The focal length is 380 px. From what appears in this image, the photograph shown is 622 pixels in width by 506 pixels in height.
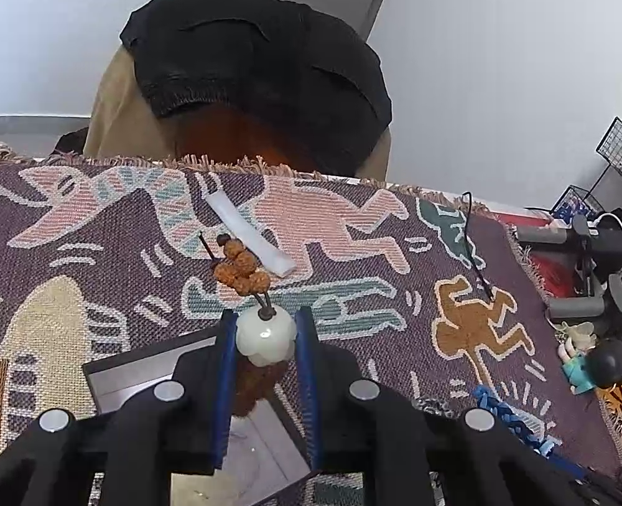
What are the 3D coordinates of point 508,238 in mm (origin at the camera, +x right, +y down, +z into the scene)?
(339, -19, 592)

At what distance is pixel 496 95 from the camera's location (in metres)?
1.03

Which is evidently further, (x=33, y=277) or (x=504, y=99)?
(x=504, y=99)

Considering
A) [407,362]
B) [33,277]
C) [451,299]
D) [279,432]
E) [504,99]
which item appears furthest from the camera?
[504,99]

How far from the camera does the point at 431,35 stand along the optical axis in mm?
1237

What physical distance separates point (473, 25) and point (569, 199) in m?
0.73

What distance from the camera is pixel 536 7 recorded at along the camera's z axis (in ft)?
2.68

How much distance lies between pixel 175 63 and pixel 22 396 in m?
0.44

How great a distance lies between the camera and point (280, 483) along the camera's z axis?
192 millimetres

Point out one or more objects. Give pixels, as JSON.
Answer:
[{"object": "black box", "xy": [254, 459]}]

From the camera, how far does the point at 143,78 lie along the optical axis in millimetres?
435

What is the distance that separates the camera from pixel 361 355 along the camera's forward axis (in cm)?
34.4

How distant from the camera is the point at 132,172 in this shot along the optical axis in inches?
14.12

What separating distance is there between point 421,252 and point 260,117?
32.4 cm

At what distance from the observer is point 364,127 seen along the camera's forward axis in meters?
0.63

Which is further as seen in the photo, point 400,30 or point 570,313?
point 400,30

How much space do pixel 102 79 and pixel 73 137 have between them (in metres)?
1.07

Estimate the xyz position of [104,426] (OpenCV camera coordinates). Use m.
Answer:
(-0.046, 0.041, 0.072)
